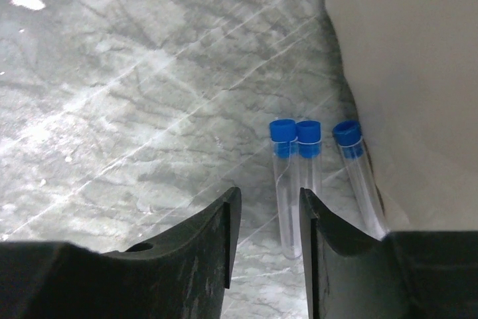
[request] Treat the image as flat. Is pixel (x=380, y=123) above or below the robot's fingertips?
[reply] Above.
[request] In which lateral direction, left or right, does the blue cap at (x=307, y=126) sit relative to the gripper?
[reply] Right.
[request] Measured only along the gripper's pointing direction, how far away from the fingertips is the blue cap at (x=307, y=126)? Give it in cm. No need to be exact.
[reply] Around 2 centimeters.
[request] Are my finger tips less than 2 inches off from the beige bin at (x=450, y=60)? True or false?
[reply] False.
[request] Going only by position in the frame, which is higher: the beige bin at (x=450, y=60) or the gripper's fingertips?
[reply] The beige bin at (x=450, y=60).
